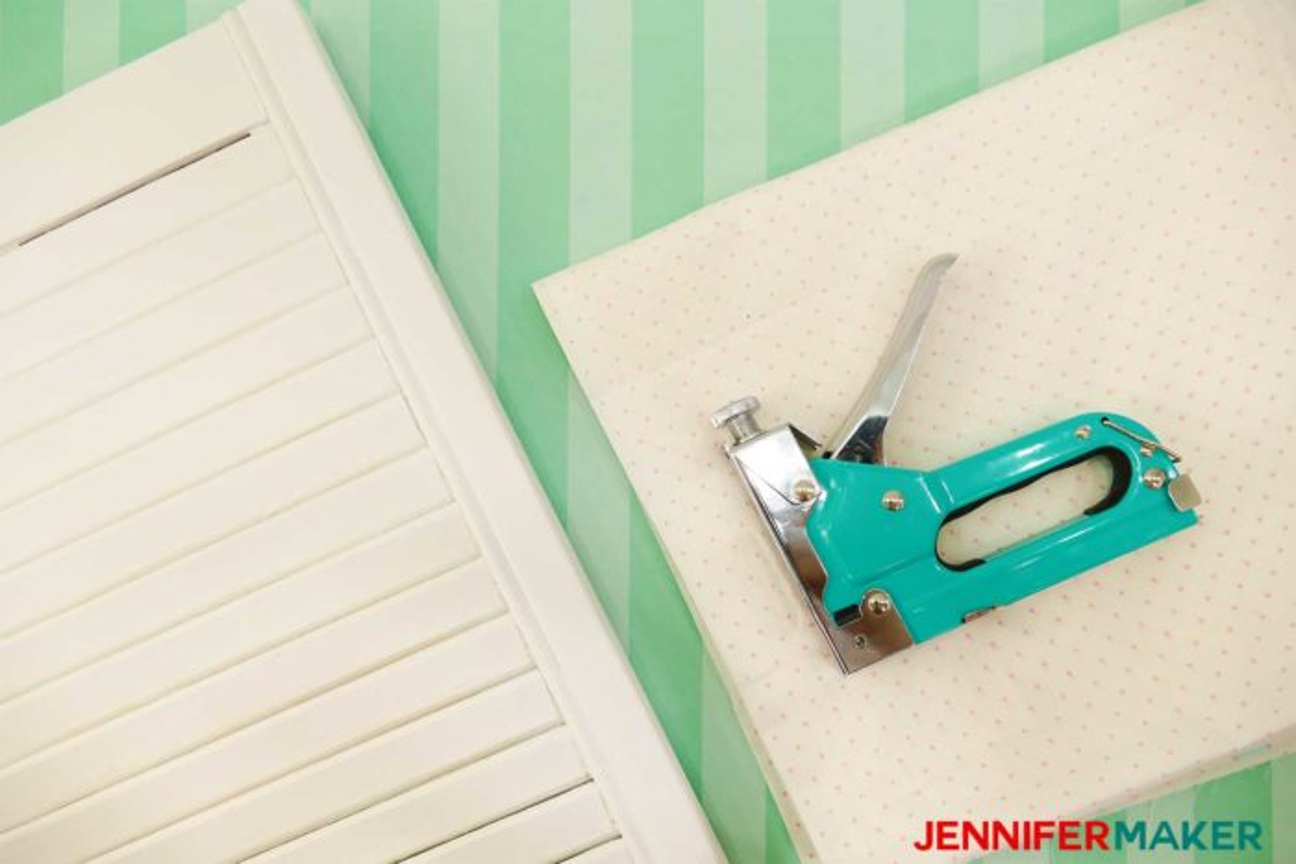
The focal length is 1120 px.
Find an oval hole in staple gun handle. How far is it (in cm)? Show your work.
Pixel: (1032, 509)
Edge pixels: (937, 552), (1128, 465)
Apparent size = sqrt((1128 - 937)**2 + (552 - 465)**2) = 210 px
True size ~ 7.9 cm
Distance = focal length * true size / apparent size = 1120 * 7.9 / 210 = 42.1 cm
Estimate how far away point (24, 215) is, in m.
0.439
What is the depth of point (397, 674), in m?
0.415
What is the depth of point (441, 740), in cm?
41.4
